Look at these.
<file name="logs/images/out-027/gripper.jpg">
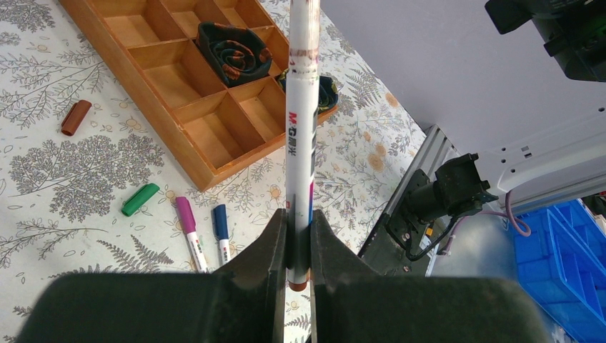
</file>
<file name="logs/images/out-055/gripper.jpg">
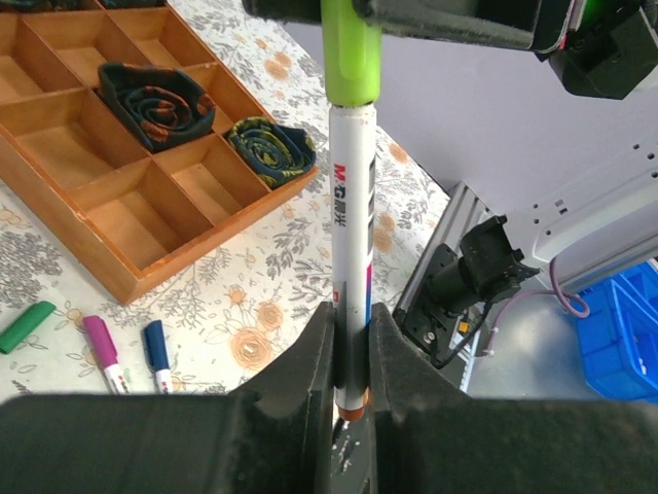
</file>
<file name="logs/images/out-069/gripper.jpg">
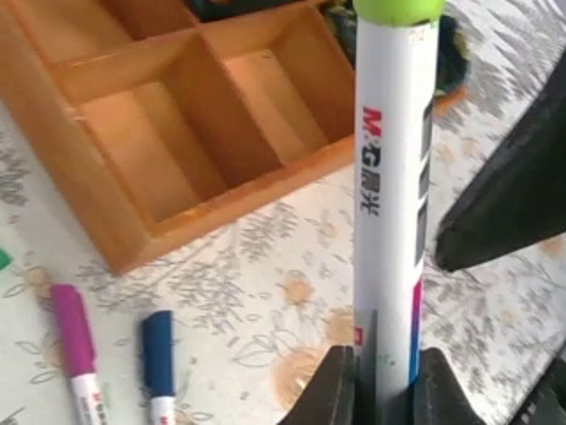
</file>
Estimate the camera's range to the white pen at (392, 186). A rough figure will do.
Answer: 10 centimetres
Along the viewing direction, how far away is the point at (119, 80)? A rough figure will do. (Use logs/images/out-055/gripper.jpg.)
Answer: 41 centimetres
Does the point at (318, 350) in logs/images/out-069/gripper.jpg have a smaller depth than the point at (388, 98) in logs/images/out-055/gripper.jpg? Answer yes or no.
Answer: Yes
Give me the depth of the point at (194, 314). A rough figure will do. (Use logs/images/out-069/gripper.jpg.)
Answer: 39 centimetres
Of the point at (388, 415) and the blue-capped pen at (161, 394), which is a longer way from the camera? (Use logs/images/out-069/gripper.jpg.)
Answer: The blue-capped pen at (161, 394)
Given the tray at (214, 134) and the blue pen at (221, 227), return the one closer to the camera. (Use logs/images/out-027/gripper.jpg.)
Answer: The blue pen
